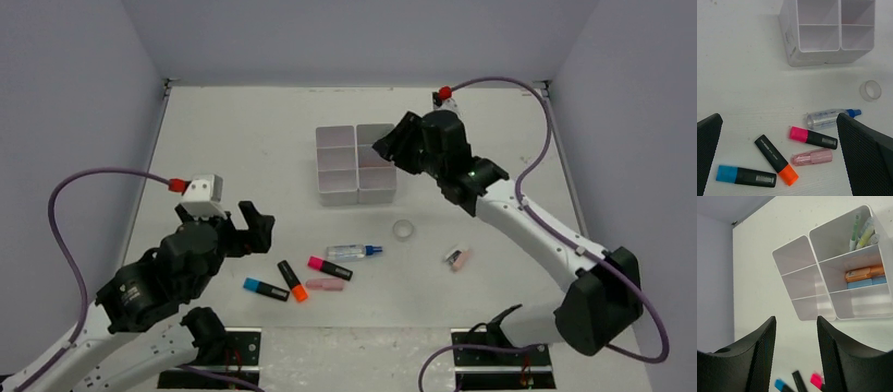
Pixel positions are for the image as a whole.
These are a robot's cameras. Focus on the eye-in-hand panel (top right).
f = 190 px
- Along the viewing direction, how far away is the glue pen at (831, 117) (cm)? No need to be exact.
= 41
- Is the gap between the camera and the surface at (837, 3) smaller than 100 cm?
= Yep.
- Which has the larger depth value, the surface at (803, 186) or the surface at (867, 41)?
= surface at (867, 41)
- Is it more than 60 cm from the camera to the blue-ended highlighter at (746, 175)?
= Nope.
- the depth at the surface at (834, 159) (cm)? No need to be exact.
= 41
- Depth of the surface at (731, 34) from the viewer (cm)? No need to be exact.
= 42
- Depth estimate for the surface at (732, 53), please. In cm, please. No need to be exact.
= 40
